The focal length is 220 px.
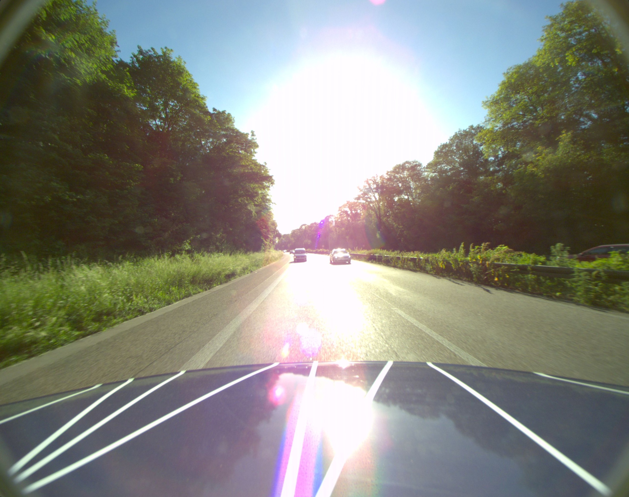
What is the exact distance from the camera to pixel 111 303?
5.23 m

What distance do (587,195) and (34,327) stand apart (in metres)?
30.1

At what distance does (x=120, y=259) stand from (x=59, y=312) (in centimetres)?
677

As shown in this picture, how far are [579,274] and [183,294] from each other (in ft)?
41.7

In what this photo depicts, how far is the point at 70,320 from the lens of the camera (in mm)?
4513

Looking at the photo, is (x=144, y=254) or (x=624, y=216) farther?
(x=624, y=216)

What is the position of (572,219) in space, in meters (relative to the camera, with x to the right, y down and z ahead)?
(22.06, -2.72, 19.00)

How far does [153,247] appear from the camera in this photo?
12034mm

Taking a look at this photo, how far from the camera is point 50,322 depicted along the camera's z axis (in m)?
4.48

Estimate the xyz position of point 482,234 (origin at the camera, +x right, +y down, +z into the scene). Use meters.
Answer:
(22.97, -2.34, 30.41)

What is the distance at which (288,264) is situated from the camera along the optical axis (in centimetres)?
2548

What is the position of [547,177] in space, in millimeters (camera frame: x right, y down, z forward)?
(20869, -6627, 19895)

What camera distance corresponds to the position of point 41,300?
424 cm

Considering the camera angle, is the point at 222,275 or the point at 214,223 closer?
the point at 222,275

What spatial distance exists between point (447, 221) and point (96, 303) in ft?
132

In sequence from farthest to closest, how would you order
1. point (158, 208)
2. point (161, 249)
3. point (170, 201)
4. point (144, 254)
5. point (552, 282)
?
point (170, 201)
point (158, 208)
point (161, 249)
point (144, 254)
point (552, 282)

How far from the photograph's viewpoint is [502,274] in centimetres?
739

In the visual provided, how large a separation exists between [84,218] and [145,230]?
2599 millimetres

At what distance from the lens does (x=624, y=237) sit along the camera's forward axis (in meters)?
17.0

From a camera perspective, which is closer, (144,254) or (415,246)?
(144,254)

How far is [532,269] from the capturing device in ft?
25.2

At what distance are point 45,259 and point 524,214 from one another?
34.3 meters

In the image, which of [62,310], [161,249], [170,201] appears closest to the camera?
[62,310]
